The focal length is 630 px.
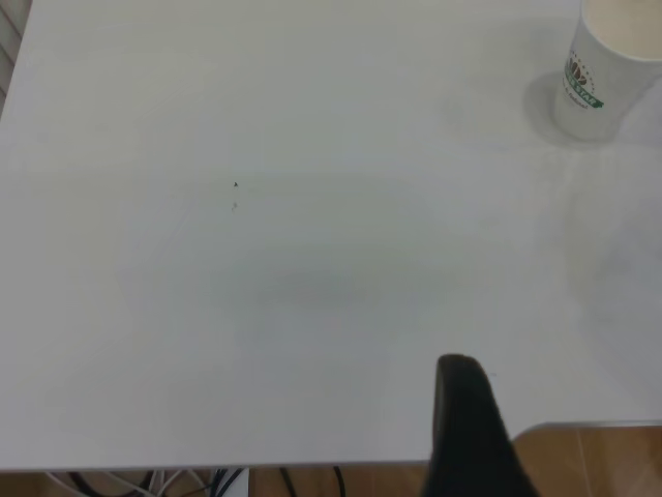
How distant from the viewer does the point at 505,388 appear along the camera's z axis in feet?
1.57

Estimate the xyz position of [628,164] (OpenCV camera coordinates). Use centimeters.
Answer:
(25.6, -8.1, 56.4)

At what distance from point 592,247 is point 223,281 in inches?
11.99

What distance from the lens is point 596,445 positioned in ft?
4.00

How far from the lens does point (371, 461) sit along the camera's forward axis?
45.9 centimetres

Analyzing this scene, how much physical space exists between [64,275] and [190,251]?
4.01 inches

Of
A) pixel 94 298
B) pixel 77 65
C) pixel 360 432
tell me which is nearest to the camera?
pixel 360 432

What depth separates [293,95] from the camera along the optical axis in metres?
0.60

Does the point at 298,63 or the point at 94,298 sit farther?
the point at 298,63

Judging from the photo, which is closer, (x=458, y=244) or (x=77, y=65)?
(x=458, y=244)

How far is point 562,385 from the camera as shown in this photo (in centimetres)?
47.9

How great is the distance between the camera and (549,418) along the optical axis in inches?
18.44

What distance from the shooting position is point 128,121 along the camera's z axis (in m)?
0.58

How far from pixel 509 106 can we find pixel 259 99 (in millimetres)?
233

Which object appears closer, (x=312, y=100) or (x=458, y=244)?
(x=458, y=244)

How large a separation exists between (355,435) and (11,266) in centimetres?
31.0

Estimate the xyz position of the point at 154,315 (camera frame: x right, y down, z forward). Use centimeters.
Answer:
(-14.5, 4.7, 50.4)

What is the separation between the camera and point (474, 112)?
0.59 metres

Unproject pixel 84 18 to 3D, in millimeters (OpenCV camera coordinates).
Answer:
(-254, -238, 640)

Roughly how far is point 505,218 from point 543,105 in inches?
5.09

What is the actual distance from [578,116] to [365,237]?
211 mm

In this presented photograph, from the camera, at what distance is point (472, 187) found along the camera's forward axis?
55.4cm

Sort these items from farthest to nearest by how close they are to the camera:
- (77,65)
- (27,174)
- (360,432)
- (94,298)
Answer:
1. (77,65)
2. (27,174)
3. (94,298)
4. (360,432)
